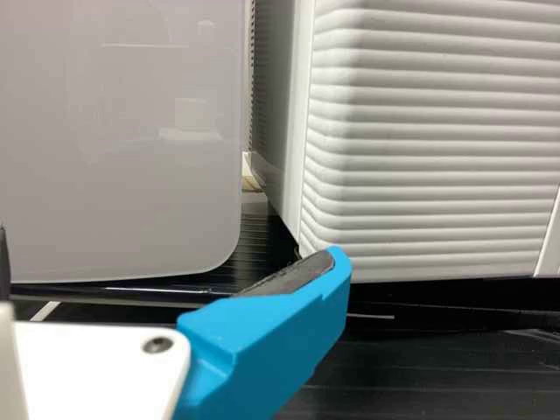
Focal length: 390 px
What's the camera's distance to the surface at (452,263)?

Around 26.8cm

